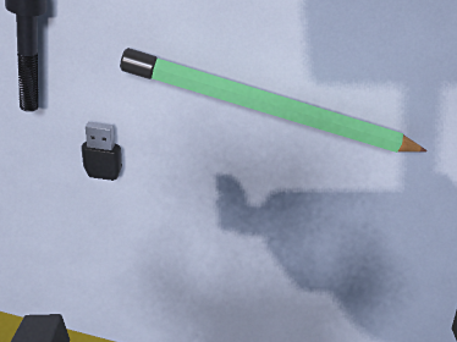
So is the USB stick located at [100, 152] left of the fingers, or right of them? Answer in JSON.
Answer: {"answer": "left"}
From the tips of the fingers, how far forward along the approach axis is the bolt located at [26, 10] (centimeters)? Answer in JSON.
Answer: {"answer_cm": 12.1}
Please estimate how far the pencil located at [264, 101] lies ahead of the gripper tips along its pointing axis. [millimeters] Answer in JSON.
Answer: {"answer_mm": 120}
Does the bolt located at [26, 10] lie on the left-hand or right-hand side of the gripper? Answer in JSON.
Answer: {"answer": "left"}
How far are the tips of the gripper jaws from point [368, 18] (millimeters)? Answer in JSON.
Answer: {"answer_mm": 135}
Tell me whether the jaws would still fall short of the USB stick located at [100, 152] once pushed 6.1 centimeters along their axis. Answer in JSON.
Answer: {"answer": true}
